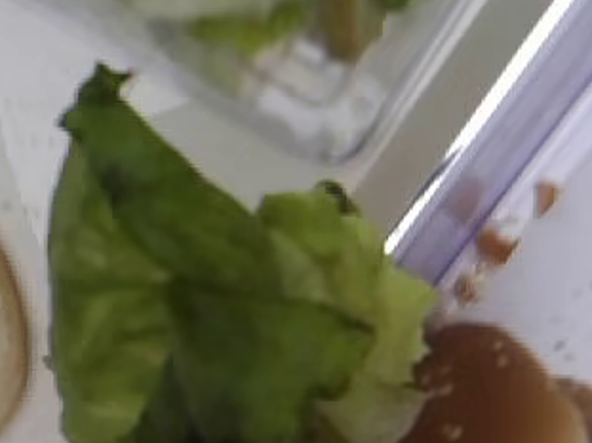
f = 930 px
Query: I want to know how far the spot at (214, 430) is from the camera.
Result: From the lens, the spot at (214, 430) is about 10.8 centimetres away.
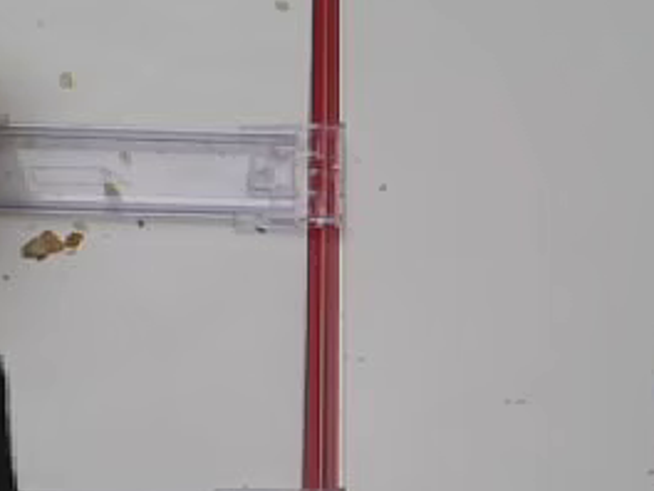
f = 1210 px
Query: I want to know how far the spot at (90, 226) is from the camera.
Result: From the lens, the spot at (90, 226) is about 39.5 centimetres away.
